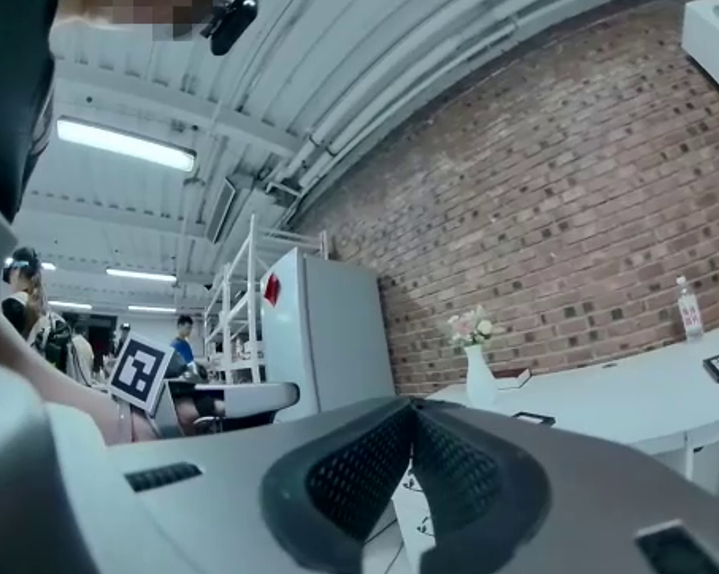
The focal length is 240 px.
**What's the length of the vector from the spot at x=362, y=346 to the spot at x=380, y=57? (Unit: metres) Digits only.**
2.01

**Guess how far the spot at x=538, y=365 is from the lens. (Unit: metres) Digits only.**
0.80

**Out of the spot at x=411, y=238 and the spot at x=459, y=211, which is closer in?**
spot at x=459, y=211

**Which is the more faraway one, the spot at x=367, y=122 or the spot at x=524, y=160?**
spot at x=367, y=122

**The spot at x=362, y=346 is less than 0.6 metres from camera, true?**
no

